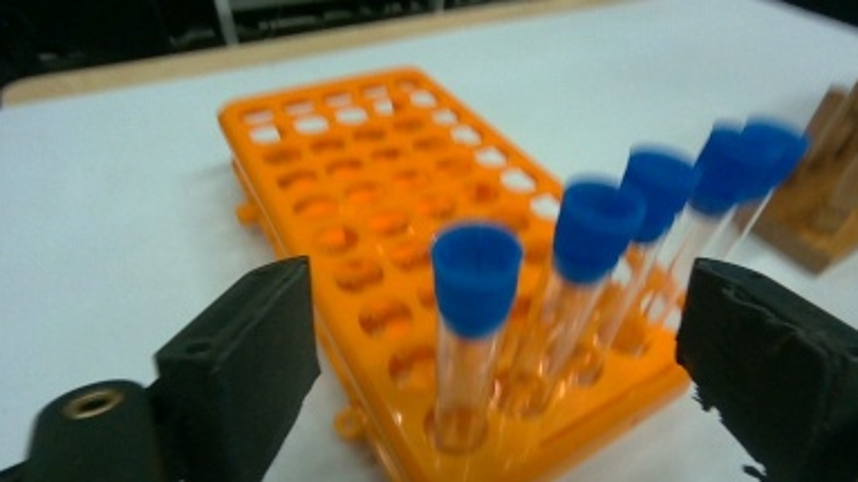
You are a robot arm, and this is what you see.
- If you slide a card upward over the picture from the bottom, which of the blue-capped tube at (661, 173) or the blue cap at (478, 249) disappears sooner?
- The blue cap.
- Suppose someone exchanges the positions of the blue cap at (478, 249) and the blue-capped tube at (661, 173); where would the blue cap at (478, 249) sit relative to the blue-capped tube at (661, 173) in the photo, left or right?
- Right.
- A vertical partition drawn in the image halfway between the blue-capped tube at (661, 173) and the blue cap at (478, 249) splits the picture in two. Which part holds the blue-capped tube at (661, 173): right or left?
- Right.
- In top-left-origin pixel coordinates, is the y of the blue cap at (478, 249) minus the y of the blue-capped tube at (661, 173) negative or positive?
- Positive.
